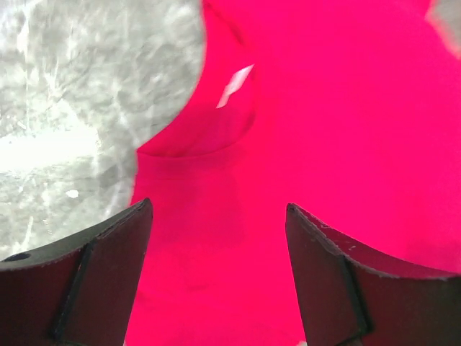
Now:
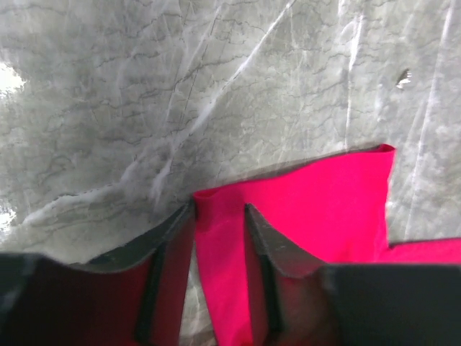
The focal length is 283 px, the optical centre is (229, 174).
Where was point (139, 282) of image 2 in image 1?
on the gripper
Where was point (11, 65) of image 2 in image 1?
out of view
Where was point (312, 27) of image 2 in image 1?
out of view
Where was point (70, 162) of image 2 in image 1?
out of view
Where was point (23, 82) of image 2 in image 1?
out of view
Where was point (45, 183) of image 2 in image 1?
out of view
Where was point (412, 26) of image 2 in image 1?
out of view
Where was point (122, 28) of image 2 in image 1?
out of view
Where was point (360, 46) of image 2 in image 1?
out of view
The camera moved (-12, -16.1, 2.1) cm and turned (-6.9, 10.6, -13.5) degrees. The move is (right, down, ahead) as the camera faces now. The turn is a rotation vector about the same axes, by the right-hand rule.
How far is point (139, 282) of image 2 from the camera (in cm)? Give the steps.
In image 1: it moves with the camera, so can't triangulate
Depth: about 6.4 cm
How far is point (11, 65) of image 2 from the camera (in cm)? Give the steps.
In image 1: out of view, so can't triangulate
Depth: about 9.9 cm
